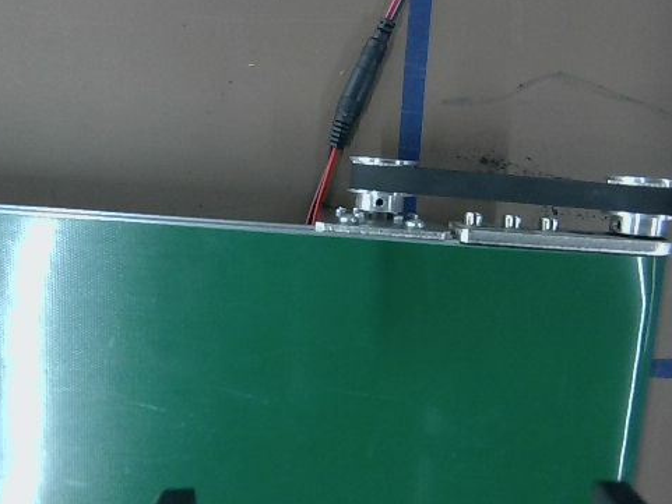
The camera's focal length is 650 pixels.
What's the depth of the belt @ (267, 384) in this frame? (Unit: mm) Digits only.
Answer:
241
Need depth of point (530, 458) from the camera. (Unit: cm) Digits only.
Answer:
24.8
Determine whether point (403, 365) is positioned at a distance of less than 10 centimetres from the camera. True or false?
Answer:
False.
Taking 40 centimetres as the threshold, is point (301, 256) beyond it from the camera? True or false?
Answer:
False.
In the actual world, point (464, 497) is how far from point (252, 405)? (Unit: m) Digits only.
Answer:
0.090
